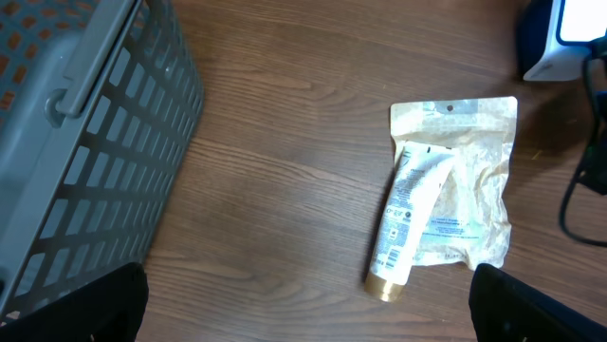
Does moving the grey plastic lattice basket near (101, 84) to where the tube is mean moving it farther from the camera or closer to the camera?
(A) closer
(B) farther
Answer: B
In the photo, compared with the tube, is the grey plastic lattice basket near (101, 84) down or up?
(A) down
(B) up
Answer: B
which direction does the tube need to be dragged to reach the grey plastic lattice basket near (101, 84), right or left?
(A) right
(B) left
Answer: B
Does the tube have a width below 0.027 m?
(A) Yes
(B) No
Answer: B
